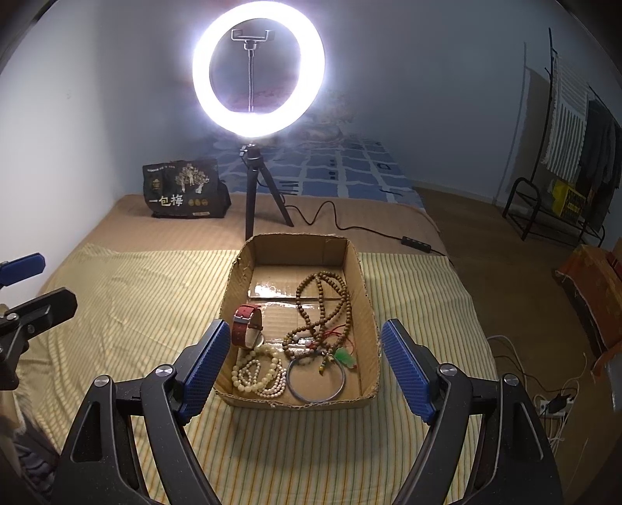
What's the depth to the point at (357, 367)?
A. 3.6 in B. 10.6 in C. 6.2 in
B. 10.6 in
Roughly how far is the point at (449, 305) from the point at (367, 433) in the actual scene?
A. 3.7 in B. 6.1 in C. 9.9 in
C. 9.9 in
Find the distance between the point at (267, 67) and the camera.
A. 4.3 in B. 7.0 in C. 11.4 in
C. 11.4 in
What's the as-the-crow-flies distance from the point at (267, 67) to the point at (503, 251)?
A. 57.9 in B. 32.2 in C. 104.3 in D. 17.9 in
A. 57.9 in
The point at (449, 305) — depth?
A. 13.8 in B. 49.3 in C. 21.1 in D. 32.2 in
A. 13.8 in
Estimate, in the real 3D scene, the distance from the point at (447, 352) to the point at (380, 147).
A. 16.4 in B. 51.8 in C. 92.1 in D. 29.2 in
B. 51.8 in
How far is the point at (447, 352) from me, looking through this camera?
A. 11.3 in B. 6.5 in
A. 11.3 in
